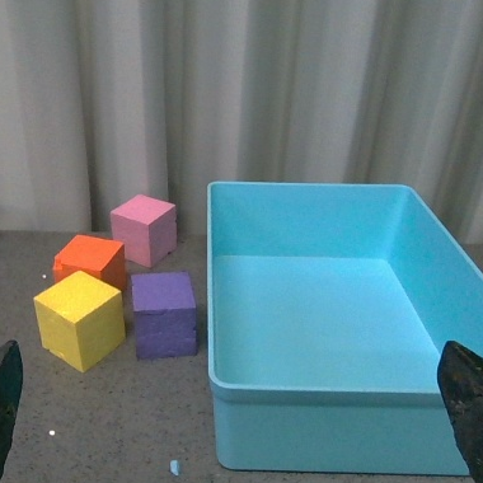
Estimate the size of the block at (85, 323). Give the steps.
Real size: about 8.3 cm
Opposite edges: (54, 284), (108, 352)
Size in pixels = sqrt((108 - 54)^2 + (352 - 284)^2) = 87 px
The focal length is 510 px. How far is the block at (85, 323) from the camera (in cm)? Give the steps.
Depth = focal length * real size / size in pixels = 510 * 8.3 / 87 = 48.7 cm
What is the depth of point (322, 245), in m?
0.642
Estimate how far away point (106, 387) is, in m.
0.458
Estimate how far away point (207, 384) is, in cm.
46.0
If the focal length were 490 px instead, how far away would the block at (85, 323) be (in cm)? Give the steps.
Depth = focal length * real size / size in pixels = 490 * 8.3 / 87 = 46.7 cm
